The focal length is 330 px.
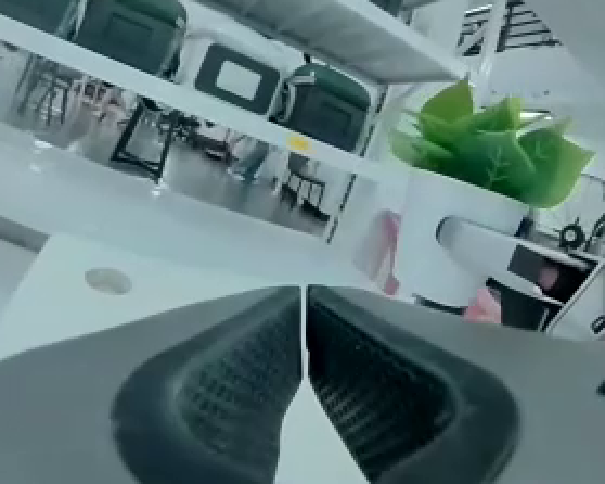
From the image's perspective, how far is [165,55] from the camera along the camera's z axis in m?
0.740

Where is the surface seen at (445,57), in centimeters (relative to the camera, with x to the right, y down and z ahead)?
(48.3, -57.6, 90.2)

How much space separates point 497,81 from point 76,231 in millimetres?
6013

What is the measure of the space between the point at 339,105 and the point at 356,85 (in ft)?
0.350

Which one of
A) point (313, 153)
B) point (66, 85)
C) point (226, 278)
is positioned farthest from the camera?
point (66, 85)

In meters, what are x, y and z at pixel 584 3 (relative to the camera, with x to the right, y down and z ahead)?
(2.489, -1.796, 1.760)

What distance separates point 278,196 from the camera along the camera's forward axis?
14.522 ft

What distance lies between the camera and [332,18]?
88.0 cm

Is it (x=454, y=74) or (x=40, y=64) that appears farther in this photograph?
(x=40, y=64)

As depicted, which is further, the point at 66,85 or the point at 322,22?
the point at 66,85

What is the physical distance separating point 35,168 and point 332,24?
1122mm

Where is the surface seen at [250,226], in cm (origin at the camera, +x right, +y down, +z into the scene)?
(-22.0, -6.0, 141.2)

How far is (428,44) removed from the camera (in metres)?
0.856

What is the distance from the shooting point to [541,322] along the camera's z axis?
195 millimetres

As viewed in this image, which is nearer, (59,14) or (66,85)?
(59,14)

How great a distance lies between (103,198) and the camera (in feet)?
3.188

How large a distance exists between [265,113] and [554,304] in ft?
2.874

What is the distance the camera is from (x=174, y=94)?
664 mm

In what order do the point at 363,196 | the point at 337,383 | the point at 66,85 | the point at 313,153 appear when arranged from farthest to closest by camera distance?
the point at 66,85
the point at 363,196
the point at 313,153
the point at 337,383

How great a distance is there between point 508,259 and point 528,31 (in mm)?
5599

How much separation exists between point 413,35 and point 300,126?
45.5 cm

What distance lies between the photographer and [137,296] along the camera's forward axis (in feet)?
1.313

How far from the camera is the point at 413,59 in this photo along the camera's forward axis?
3.298 ft
